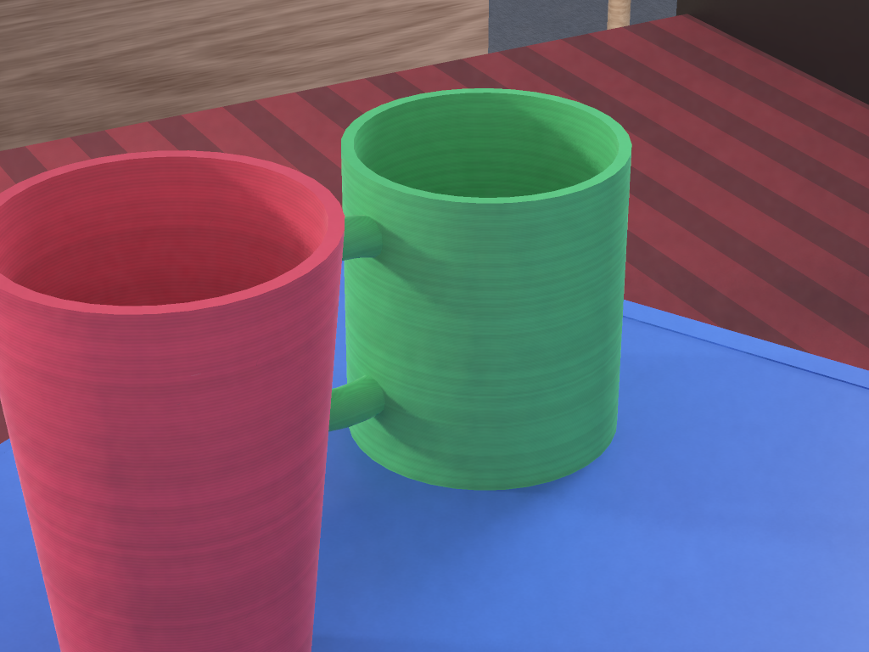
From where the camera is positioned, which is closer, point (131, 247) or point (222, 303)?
point (222, 303)

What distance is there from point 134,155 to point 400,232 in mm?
85

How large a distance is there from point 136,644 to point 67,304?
0.243 feet

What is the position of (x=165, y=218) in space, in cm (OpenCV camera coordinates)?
(-5.3, -2.1, 37.8)

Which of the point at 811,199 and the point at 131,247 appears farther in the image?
the point at 811,199

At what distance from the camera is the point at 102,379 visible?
1.066 feet

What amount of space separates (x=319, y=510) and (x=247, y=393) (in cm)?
4.5

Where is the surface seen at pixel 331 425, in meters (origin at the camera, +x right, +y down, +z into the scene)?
(-0.025, 0.024, 0.459)

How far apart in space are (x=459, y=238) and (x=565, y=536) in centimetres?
7.5

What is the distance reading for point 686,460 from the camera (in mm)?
479

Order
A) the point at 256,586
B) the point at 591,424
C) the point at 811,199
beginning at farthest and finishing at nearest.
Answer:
the point at 811,199
the point at 591,424
the point at 256,586

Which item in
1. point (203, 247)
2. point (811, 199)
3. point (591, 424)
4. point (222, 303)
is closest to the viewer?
point (222, 303)

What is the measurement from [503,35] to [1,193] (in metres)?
3.044

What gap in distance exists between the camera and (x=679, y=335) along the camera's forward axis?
53.5 centimetres

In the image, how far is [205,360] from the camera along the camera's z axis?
0.325 meters

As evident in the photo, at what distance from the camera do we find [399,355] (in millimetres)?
457

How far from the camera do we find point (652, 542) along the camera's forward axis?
17.64 inches

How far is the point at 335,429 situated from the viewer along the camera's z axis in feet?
1.517

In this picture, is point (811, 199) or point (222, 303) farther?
point (811, 199)

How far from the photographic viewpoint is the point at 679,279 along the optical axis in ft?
3.007

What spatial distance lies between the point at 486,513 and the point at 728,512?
0.058 metres

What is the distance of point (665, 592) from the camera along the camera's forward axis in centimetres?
43.1

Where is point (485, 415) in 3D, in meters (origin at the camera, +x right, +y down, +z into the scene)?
(0.012, 0.021, 0.457)
